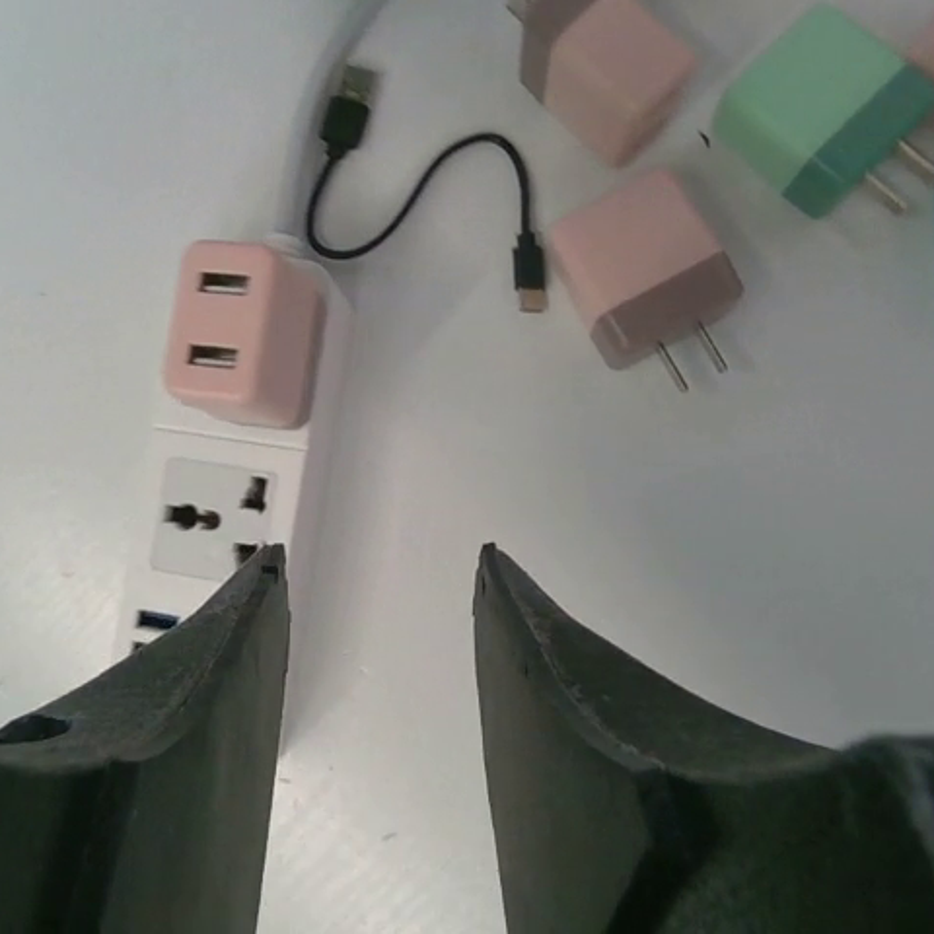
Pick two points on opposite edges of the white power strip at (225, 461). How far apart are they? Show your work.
Actual size ≈ 5.2 cm
Endpoints: (151, 449), (324, 478)
Size in the image = sqrt((324 - 151)^2 + (478 - 449)^2) = 175 px
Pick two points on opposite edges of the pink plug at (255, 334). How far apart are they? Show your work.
Actual size ≈ 3.9 cm
Endpoints: (172, 322), (318, 344)
Size in the image = sqrt((318 - 172)^2 + (344 - 322)^2) = 148 px
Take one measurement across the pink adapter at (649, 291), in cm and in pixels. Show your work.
Actual size ≈ 4.2 cm
Endpoints: (586, 326), (723, 251)
Size in the image = sqrt((723 - 586)^2 + (326 - 251)^2) = 156 px
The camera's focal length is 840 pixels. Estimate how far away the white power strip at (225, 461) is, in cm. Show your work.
Depth = focal length * actual size / size in the image = 840 * 5.2 / 175 = 25.0 cm
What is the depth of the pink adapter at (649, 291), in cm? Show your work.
Depth = focal length * actual size / size in the image = 840 * 4.2 / 156 = 22.6 cm
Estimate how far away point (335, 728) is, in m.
0.26
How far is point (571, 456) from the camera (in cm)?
26.1
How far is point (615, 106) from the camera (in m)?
0.23
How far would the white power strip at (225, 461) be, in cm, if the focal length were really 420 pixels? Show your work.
Depth = focal length * actual size / size in the image = 420 * 5.2 / 175 = 12.5 cm
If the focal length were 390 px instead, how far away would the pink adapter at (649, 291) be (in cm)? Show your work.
Depth = focal length * actual size / size in the image = 390 * 4.2 / 156 = 10.5 cm
